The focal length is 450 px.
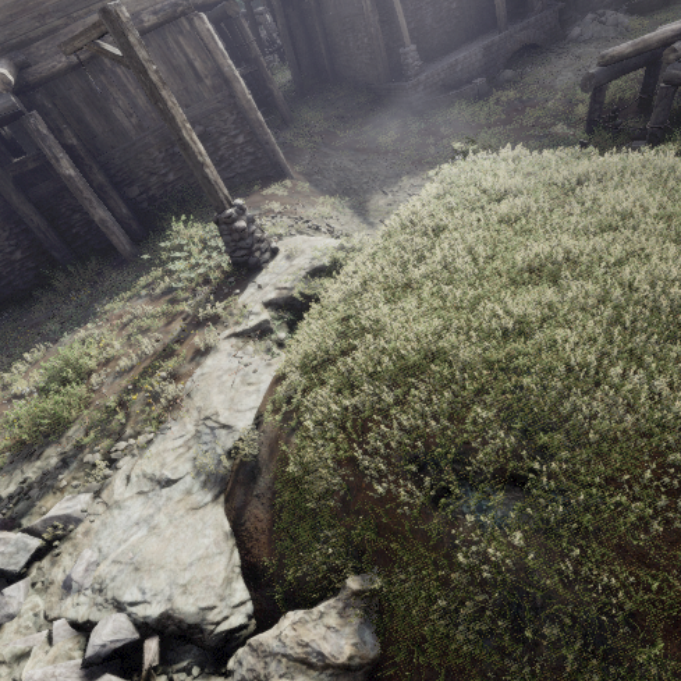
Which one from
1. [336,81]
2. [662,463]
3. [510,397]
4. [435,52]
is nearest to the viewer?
[662,463]

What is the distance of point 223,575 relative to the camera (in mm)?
5029

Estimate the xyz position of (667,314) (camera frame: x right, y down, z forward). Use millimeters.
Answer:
(3012, -249, 3975)

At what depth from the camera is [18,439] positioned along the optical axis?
280 inches

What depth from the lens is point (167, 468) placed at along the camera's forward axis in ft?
19.3

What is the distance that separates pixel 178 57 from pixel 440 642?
1448 cm

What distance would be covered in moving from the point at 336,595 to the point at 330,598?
0.06m

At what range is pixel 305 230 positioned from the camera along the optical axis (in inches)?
439

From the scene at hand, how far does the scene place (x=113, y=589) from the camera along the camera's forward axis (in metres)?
4.92

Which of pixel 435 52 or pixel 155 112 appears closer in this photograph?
pixel 155 112

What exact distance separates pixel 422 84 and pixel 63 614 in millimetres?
20086

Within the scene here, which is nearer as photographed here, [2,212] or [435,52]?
[2,212]

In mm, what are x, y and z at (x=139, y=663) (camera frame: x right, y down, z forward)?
(-1948, 3141, 4644)

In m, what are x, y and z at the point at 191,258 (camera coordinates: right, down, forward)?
(-3.47, -1.95, 10.48)

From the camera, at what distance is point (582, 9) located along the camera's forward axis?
19.9 m

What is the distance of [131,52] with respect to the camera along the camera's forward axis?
23.0 feet

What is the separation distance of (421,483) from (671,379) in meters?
2.36

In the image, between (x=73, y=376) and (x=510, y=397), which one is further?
(x=73, y=376)

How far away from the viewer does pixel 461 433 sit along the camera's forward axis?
4.30 m

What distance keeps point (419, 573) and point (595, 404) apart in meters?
2.09

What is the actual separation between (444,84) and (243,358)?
1689cm

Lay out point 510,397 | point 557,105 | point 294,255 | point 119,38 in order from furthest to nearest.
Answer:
point 557,105 → point 294,255 → point 119,38 → point 510,397

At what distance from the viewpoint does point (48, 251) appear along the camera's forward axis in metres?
13.5
